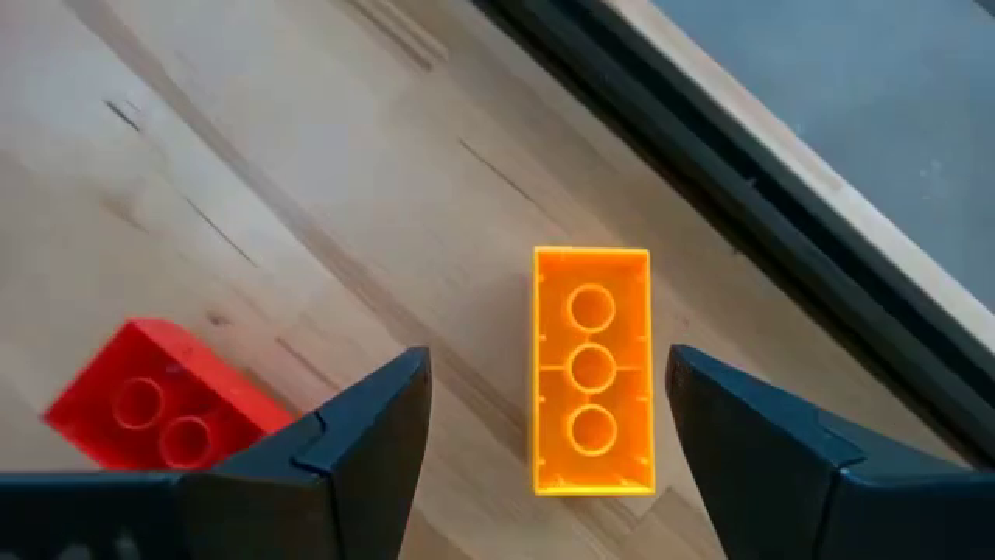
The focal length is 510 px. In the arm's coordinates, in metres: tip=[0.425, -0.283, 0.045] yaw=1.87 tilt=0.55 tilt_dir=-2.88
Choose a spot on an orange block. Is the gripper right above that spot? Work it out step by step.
Orange block: at (593, 341)
Where the gripper would land: (544, 370)
Error right in the picture: about 0.013 m
Error up in the picture: about 0.008 m
Picture right, in the arm's axes = (cos(yaw), sin(yaw)) = (cos(1.87), sin(1.87)) = (-0.295, 0.956)
Picture up, in the arm's axes = (-sin(yaw), cos(yaw)) = (-0.956, -0.295)
Move = error right * picture right + error up * picture up = 0.013 * (-0.295, 0.956) + 0.008 * (-0.956, -0.295) = (-0.011, 0.010) m
Target = tip + move = (0.425, -0.283) + (-0.011, 0.010) = (0.414, -0.273) m
Length of the move = sqrt((-0.011)^2 + 0.010^2) = 0.015 m
Lined up (within 0.02 m)? 0.015 < 0.02, so yes
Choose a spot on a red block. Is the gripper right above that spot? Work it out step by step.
Red block: at (157, 409)
Where the gripper would land: (544, 370)
Error right in the picture: about -0.098 m
Error up in the picture: about -0.010 m
Picture right, in the arm's axes = (cos(yaw), sin(yaw)) = (cos(1.87), sin(1.87)) = (-0.295, 0.956)
Picture up, in the arm's axes = (-sin(yaw), cos(yaw)) = (-0.956, -0.295)
Move = error right * picture right + error up * picture up = -0.098 * (-0.295, 0.956) + (-0.010) * (-0.956, -0.295) = (0.038, -0.091) m
Target = tip + move = (0.425, -0.283) + (0.038, -0.091) = (0.463, -0.374) m
Length of the move = sqrt(0.038^2 + (-0.091)^2) = 0.099 m
Lined up (within 0.02 m)? 0.099 >= 0.02, so no
